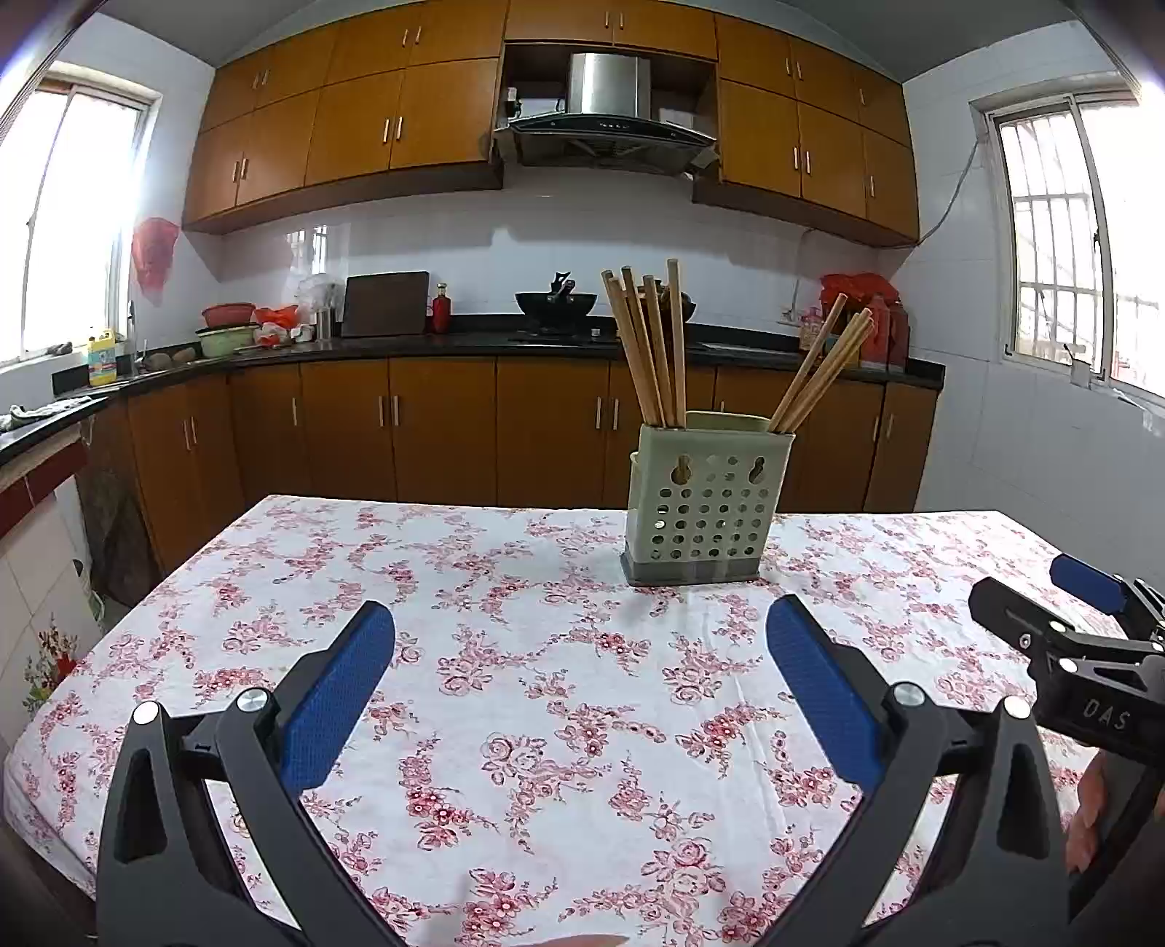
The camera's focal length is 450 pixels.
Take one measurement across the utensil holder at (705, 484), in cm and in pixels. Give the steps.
Physical span ~ 15.3 cm
Edge pixels: (699, 582), (715, 412)
Span in pixels = sqrt((715 - 699)**2 + (582 - 412)**2) = 171 px
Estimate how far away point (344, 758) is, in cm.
18.2
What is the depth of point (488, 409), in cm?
146.6
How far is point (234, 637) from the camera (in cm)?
24.5
